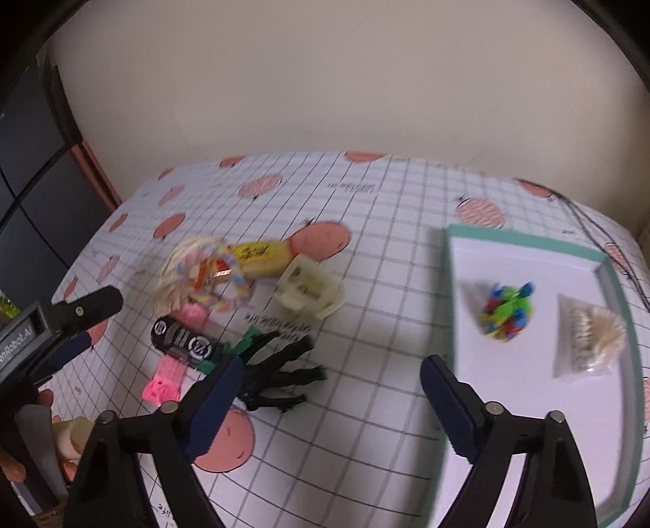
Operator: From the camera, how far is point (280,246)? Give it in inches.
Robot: roughly 9.3 in
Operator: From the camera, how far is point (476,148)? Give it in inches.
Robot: roughly 12.5 in
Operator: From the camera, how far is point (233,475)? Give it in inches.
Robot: roughly 5.5 in
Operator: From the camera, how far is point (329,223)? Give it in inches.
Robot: roughly 11.1 in
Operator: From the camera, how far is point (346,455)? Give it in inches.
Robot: roughly 5.6 in
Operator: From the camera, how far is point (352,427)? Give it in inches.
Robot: roughly 6.1 in
